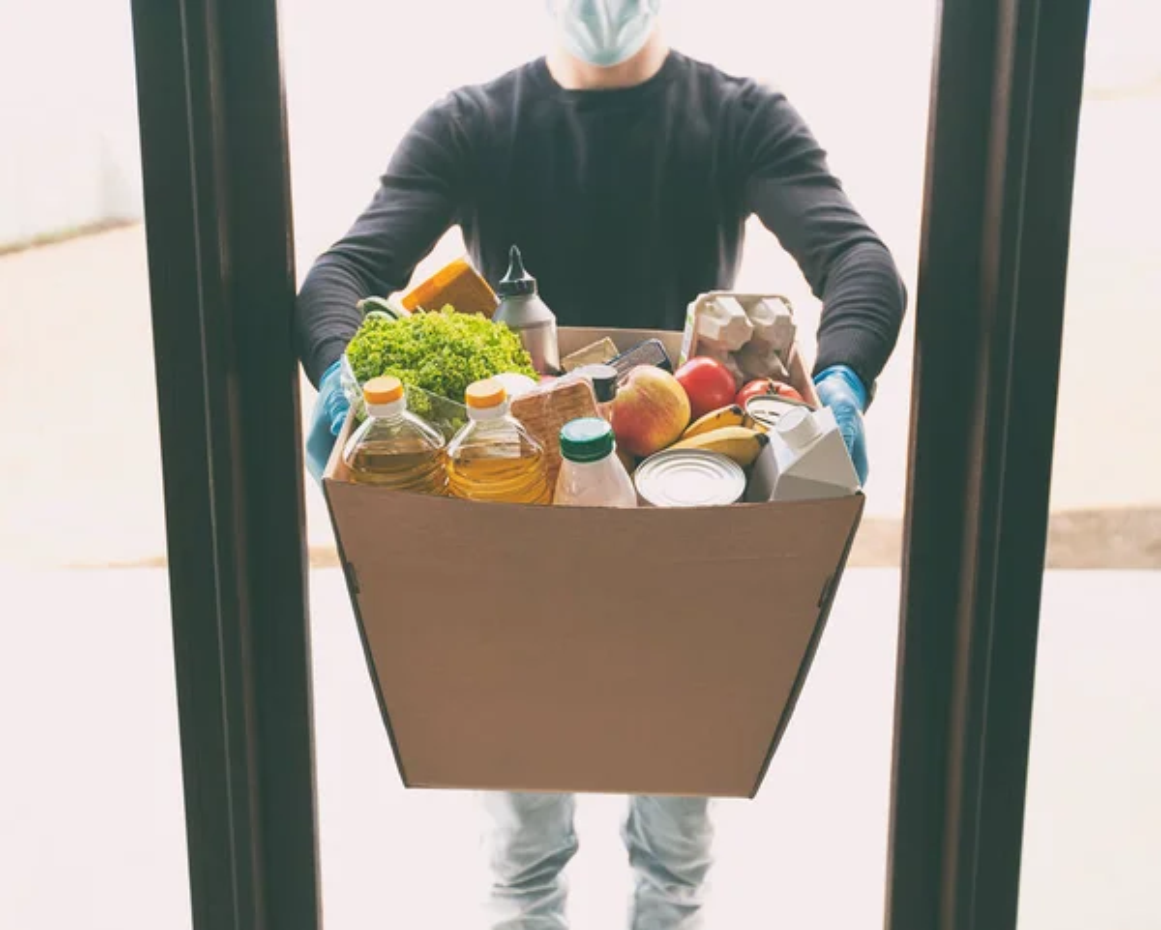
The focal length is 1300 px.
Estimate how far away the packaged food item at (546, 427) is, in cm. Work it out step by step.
Edges: (512, 398), (554, 484)
Physical size ≈ 7.6 cm
Size in pixels = √((554 − 512)² + (484 − 398)²) = 96 px
Distance = focal length × physical size ÷ size in pixels = 1300 × 7.6 ÷ 96 = 102.9 cm
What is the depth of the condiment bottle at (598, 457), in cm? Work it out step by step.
Edges: (595, 417), (595, 507)
Physical size ≈ 6.8 cm
Size in pixels = 507 − 417 = 90 px
Distance = focal length × physical size ÷ size in pixels = 1300 × 6.8 ÷ 90 = 98.2 cm
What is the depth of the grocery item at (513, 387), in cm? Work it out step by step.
Edges: (494, 379), (535, 379)
Physical size ≈ 3.5 cm
Size in pixels = 535 − 494 = 41 px
Distance = focal length × physical size ÷ size in pixels = 1300 × 3.5 ÷ 41 = 111.0 cm
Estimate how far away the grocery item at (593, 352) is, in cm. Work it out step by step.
Edges: (563, 368), (616, 346)
Physical size ≈ 5.4 cm
Size in pixels = √((616 − 563)² + (368 − 346)²) = 57 px
Distance = focal length × physical size ÷ size in pixels = 1300 × 5.4 ÷ 57 = 123.2 cm
